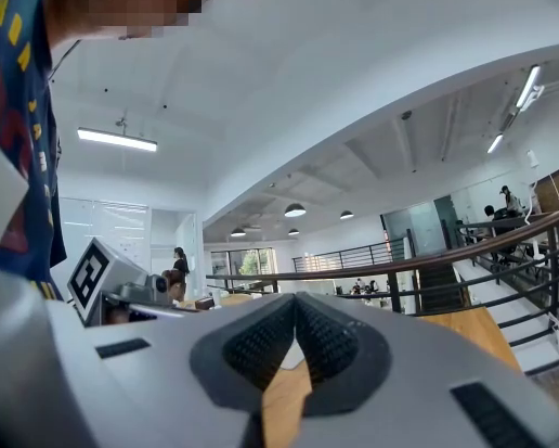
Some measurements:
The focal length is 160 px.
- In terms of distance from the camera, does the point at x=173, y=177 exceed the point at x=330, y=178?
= no
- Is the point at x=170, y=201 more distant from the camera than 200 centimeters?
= yes
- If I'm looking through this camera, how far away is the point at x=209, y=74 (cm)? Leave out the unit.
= 176
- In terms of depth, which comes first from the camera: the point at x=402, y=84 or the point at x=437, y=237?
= point at x=402, y=84
